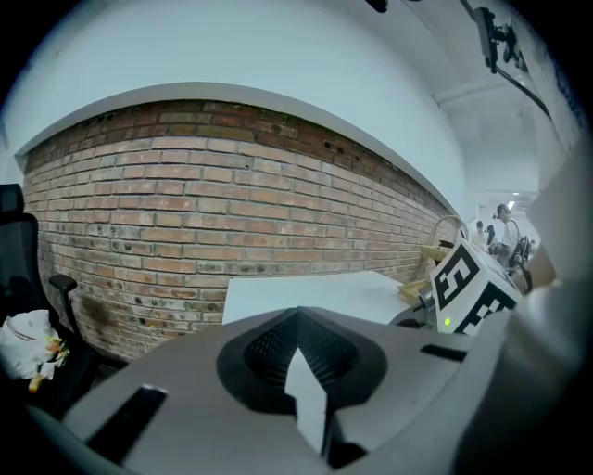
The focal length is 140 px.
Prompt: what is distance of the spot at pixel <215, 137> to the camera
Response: roughly 42.1cm

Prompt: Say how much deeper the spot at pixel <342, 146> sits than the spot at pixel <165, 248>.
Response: roughly 20.1cm

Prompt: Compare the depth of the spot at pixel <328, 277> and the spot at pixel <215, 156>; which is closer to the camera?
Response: the spot at pixel <215, 156>

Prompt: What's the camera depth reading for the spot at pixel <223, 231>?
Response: roughly 49.3cm

